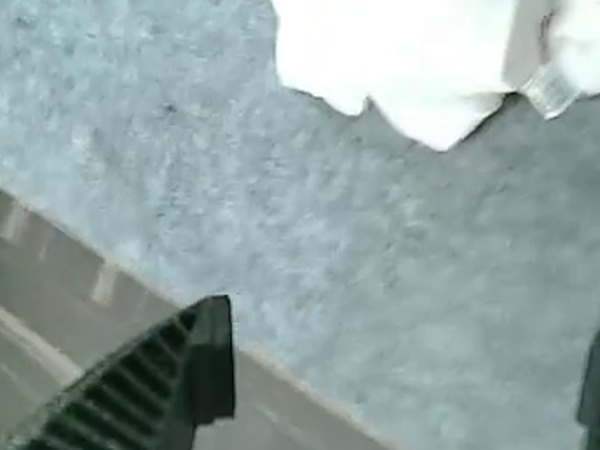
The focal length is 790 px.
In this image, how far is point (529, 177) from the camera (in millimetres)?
270

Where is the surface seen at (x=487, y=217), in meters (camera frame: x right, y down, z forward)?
(0.066, -0.003, 0.278)

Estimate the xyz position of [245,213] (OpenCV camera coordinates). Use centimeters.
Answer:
(-2.3, -0.5, 32.7)

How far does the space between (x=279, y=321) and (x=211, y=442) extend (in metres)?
0.979

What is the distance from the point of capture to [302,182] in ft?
1.027

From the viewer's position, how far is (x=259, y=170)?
1.059 feet

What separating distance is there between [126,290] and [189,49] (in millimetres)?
1058

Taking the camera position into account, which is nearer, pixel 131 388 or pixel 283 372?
pixel 131 388

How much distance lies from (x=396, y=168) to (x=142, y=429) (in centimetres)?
20.7

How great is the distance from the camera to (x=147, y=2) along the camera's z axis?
0.347 meters

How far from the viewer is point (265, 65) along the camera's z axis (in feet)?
1.045

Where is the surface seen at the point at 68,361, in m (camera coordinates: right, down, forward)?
(-0.418, 0.247, 1.430)

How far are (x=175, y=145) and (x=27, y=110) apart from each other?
0.311ft

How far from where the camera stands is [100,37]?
0.361 meters

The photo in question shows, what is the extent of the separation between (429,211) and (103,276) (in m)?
1.158

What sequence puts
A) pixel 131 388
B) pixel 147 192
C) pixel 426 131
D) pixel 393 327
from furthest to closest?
pixel 147 192 → pixel 393 327 → pixel 426 131 → pixel 131 388

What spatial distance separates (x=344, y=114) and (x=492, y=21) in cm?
9.9

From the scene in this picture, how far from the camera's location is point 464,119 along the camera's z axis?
259 millimetres

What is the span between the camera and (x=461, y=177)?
0.923ft

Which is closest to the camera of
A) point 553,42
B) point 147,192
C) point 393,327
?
point 553,42

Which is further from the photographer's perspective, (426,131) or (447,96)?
(426,131)

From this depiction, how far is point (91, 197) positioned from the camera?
0.369m
